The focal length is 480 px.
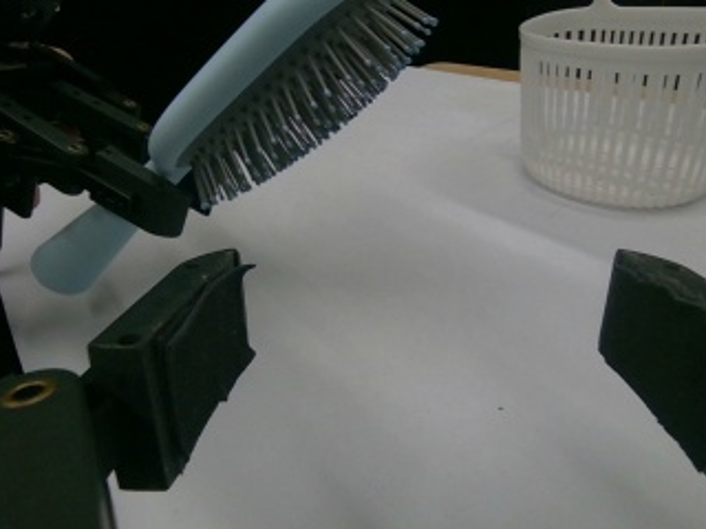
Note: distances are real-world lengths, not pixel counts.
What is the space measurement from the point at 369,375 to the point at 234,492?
0.224ft

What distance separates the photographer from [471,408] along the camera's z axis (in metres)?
0.18

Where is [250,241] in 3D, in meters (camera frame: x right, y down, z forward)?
(-0.066, -0.015, 0.318)

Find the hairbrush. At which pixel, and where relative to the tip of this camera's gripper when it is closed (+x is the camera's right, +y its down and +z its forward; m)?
(283,89), offset (-0.041, -0.070, 0.063)

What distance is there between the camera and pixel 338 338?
229 mm

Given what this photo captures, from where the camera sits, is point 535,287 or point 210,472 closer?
point 210,472

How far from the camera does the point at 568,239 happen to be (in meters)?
0.26

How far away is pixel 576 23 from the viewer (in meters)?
0.32

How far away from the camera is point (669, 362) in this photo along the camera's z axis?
0.08 metres

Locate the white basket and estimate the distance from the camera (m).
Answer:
[647,104], 0.234 m

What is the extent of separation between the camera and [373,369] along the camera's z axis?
0.21 meters

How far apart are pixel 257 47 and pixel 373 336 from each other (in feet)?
0.43

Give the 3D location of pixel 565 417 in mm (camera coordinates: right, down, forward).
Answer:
(79, 57, 173)

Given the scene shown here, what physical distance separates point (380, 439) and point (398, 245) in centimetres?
13.2

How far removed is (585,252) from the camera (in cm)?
25.1

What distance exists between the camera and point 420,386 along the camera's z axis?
197mm

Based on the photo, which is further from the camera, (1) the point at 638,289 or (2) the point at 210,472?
(2) the point at 210,472

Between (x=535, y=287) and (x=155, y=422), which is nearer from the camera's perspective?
(x=155, y=422)

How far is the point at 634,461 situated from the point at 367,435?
94 millimetres
